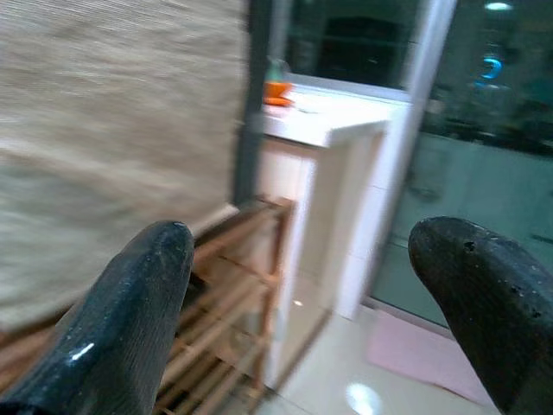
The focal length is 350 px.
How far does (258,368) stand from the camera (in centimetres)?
90.9

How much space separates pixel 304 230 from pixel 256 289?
170 millimetres

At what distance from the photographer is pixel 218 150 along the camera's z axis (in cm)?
48.8

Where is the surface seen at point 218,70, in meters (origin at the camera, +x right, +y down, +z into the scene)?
(-0.073, -0.168, 0.441)

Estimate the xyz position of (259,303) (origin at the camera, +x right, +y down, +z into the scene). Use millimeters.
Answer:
(-39, 241, 840)

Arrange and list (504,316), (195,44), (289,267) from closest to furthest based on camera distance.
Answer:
(504,316)
(195,44)
(289,267)

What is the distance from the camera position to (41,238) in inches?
12.27

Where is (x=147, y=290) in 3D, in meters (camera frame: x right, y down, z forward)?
(-0.025, 0.017, 0.068)

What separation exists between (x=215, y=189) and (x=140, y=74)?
0.20 metres

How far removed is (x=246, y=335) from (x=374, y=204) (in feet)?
1.92

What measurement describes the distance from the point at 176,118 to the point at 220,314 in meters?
0.44

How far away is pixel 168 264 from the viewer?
0.265ft

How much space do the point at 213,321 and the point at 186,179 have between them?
35.1 centimetres

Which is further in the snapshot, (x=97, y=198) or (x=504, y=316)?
(x=97, y=198)

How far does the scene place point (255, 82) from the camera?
534 mm

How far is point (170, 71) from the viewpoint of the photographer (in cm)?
37.6

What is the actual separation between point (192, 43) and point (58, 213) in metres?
0.23

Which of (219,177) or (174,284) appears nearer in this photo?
(174,284)

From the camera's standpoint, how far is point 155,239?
8.1 centimetres

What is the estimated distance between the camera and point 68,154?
1.023 ft

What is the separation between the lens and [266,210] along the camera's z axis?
693 millimetres

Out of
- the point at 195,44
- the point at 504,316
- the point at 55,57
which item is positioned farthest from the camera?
the point at 195,44

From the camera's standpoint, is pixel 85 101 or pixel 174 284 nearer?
pixel 174 284
